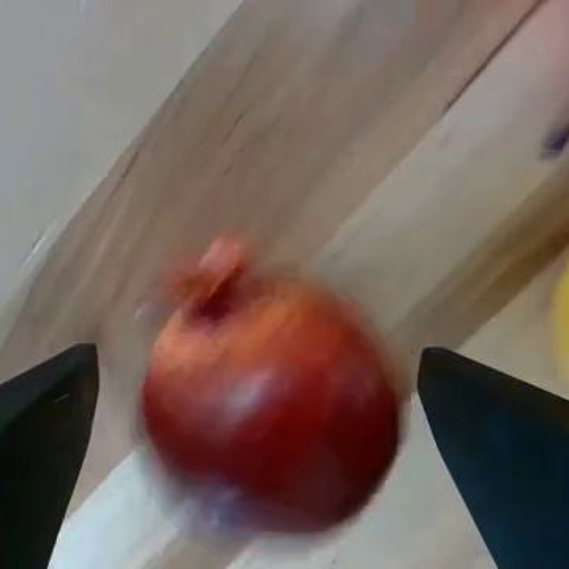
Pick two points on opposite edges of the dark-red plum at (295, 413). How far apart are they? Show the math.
Physical size ≈ 4.4 cm
Endpoints: (156, 340), (390, 463)
Size in the image = sqrt((390 - 156)^2 + (463 - 340)^2) = 264 px
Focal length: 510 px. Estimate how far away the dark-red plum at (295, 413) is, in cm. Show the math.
Distance = focal length * physical size / size in the image = 510 * 4.4 / 264 = 8.5 cm
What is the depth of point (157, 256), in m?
0.106
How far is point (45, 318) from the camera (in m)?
0.109
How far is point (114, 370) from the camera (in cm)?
11.5
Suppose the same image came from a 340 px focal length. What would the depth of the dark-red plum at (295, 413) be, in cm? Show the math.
Distance = focal length * physical size / size in the image = 340 * 4.4 / 264 = 5.7 cm
